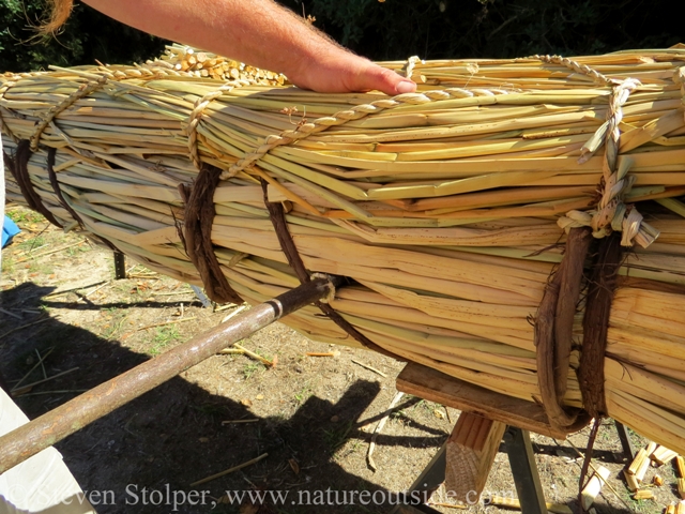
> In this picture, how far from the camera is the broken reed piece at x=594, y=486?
~153.5 cm.
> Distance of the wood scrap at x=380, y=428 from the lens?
~172.2 cm.
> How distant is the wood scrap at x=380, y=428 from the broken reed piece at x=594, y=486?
~45.9 cm.
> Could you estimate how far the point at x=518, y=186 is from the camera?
~84.2 cm.
